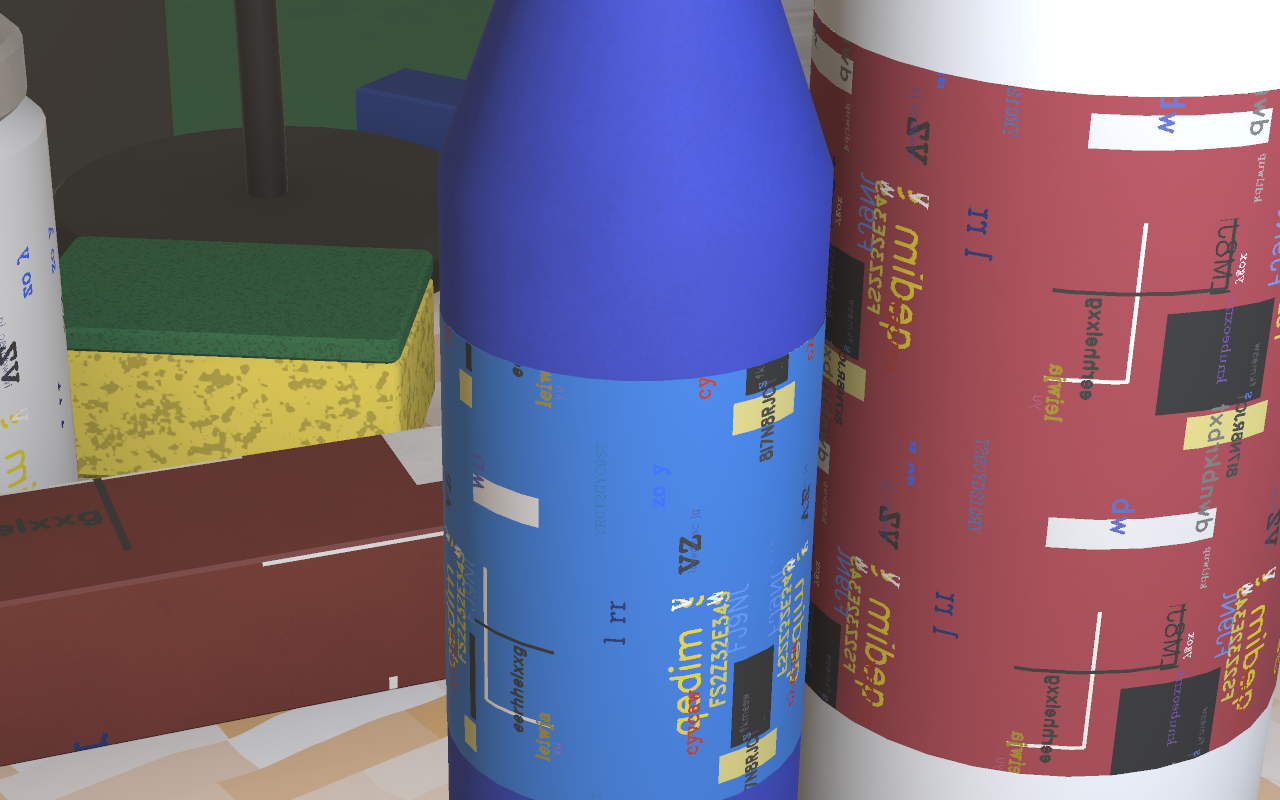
The z-distance from the camera to the sponge located at (x=240, y=348) is 535 mm.
The distance from the camera to pixel (x=878, y=624) is 379 mm.
Ranking pixel (x=565, y=655) and pixel (x=285, y=611) by depth, the farther comes out as pixel (x=285, y=611).
Measured from the camera, the closer of pixel (x=579, y=771) and pixel (x=309, y=237) is pixel (x=579, y=771).
Pixel (x=747, y=334) appears at a camera distance of 335 mm.
Seen from the camera, pixel (x=452, y=383) lies at a depth of 352 mm.
Pixel (x=565, y=655) and the sponge located at (x=240, y=348) sit about 205 mm from each other.
The vector from pixel (x=579, y=771) to pixel (x=285, y=611) has a length of 110 mm.
